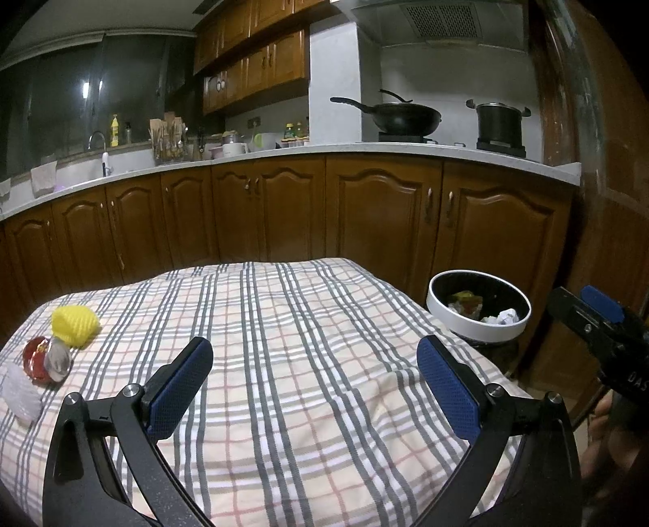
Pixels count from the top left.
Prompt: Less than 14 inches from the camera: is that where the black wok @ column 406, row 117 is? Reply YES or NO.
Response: NO

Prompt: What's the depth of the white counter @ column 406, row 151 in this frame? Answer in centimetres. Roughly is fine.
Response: 69 centimetres

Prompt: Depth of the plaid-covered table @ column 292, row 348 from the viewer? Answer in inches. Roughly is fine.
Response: 12 inches

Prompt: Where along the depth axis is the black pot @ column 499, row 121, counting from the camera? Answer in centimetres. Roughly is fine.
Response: 62 centimetres

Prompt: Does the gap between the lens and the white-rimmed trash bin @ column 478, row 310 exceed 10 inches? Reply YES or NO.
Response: YES

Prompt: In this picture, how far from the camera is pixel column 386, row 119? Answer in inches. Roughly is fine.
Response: 34 inches

